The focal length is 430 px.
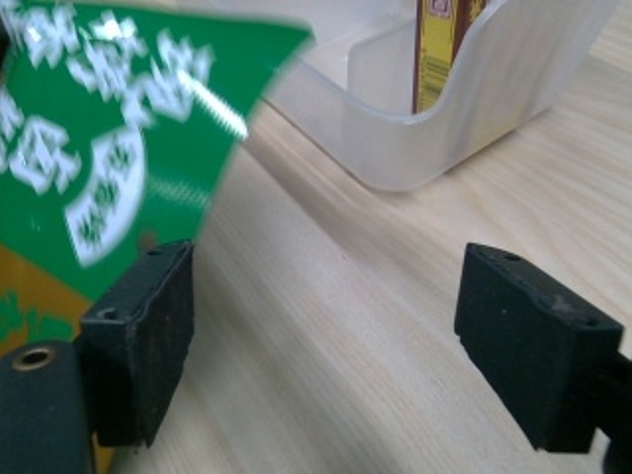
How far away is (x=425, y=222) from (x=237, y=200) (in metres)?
0.087

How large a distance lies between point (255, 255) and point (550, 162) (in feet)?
0.490

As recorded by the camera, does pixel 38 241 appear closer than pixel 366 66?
Yes

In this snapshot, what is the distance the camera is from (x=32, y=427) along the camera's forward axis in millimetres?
48

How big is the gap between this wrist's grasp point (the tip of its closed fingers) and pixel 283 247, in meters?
0.075

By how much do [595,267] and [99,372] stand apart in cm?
18.6

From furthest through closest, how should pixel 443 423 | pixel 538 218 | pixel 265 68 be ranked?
1. pixel 538 218
2. pixel 443 423
3. pixel 265 68

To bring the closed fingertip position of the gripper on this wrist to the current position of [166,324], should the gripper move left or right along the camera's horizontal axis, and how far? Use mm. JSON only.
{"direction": "left", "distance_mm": 27}

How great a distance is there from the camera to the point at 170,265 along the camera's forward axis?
3.23 inches

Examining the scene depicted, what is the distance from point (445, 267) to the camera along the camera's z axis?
0.180m

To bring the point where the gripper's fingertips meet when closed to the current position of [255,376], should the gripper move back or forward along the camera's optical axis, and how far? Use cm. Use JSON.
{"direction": "forward", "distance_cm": 4.0}

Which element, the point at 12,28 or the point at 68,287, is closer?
the point at 68,287

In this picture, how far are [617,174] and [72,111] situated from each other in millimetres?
233

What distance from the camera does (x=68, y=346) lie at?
0.206 ft

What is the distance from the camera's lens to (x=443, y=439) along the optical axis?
0.140 metres

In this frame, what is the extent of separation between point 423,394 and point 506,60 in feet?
0.413

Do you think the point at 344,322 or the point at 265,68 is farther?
the point at 344,322

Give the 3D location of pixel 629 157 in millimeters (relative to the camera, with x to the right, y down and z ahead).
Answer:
(151, -39, 218)

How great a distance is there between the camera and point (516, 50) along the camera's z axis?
0.540 ft

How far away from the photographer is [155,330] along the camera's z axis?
70 millimetres

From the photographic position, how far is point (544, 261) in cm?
18.2

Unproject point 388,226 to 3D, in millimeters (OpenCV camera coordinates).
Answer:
(31, -5, 193)

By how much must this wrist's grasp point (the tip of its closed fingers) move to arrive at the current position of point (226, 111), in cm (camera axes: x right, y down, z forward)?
(-2.6, -4.2, 0.6)

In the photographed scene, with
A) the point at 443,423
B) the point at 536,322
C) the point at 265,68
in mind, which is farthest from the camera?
the point at 443,423

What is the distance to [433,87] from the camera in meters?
0.186

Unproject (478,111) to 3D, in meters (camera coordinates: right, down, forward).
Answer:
(0.066, -0.051, 0.179)
